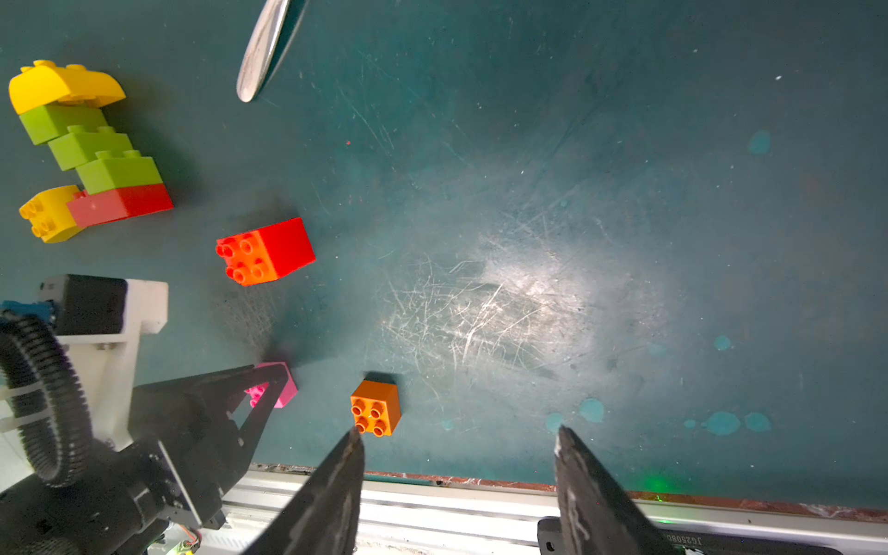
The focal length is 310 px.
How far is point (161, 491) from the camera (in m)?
0.178
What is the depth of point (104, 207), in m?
0.230
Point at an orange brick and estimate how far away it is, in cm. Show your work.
Position in the image: (376, 408)
Edge pixels: (351, 409), (399, 405)
Apparent size = sqrt((399 - 351)^2 + (409 - 405)^2) = 48 px
Physical size ≈ 3.9 cm
Distance = focal length * physical size / apparent size = 310 * 3.9 / 48 = 25.2 cm
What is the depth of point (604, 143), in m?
0.162
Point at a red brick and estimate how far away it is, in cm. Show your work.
Position in the image: (266, 249)
Edge pixels: (227, 265), (310, 242)
Apparent size = sqrt((310 - 227)^2 + (265 - 242)^2) = 86 px
Physical size ≈ 5.9 cm
Distance = focal length * physical size / apparent size = 310 * 5.9 / 86 = 21.3 cm
